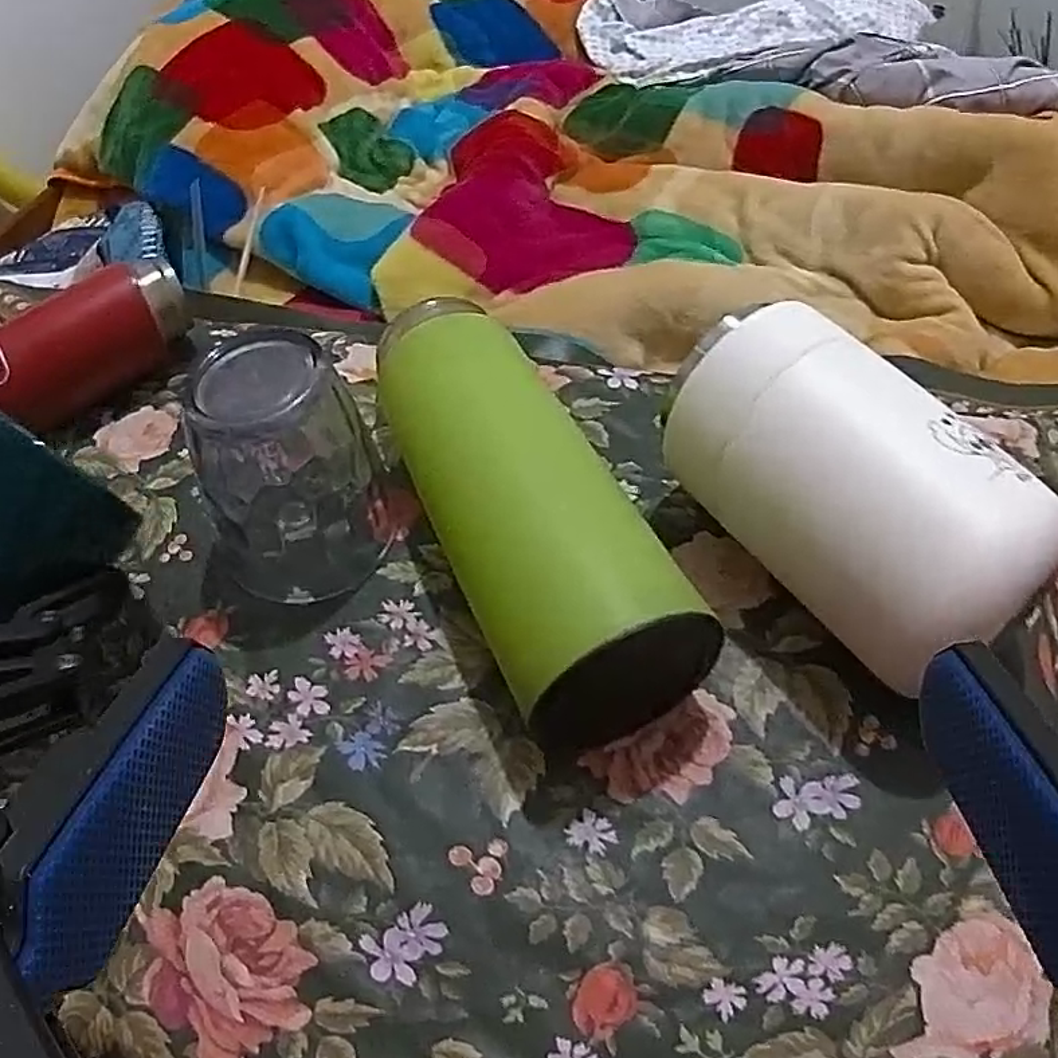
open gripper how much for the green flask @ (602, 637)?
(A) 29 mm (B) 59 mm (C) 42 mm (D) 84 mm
(B)
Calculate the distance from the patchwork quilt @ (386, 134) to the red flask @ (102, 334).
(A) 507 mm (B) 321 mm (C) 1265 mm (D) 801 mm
(A)
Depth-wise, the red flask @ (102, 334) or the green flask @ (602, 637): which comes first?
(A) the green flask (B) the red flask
(A)
